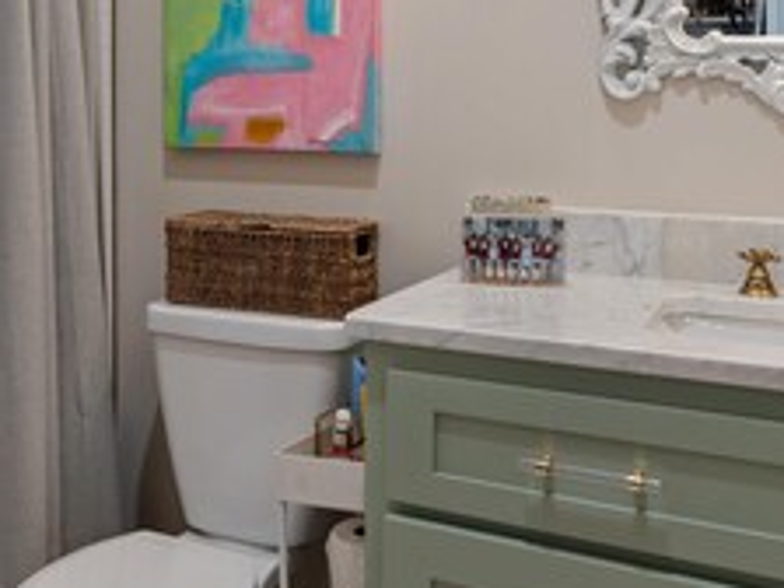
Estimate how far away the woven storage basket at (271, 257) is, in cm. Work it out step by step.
Endpoints: (164, 259), (378, 271)
Real span ≈ 38.0 cm
Span in the image = √((378 − 164)² + (271 − 259)²) = 214 px
Focal length ≈ 1030 px
Depth = focal length × real span / span in the image = 1030 × 38.0 / 214 = 182.9 cm
